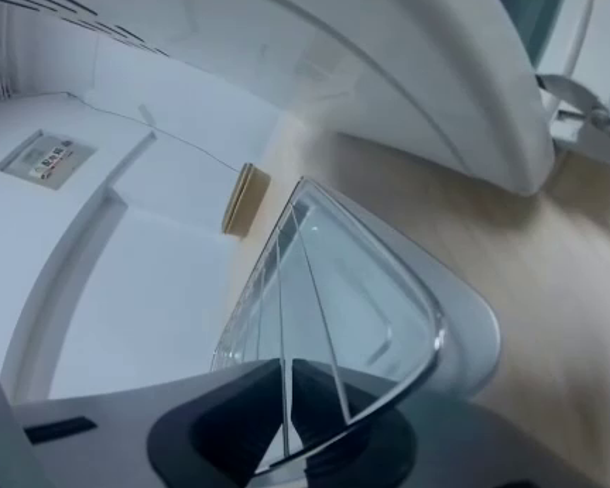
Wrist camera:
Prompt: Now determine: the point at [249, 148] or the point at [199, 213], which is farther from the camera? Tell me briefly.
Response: The more distant is the point at [249, 148].

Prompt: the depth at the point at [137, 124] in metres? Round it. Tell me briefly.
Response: Close to 1.3 m.

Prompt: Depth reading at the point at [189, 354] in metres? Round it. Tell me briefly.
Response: About 0.9 m.

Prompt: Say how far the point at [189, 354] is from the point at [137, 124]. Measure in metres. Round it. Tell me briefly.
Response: Around 1.7 m.

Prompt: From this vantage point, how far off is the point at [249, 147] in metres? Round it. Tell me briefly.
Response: It's about 1.5 m away.

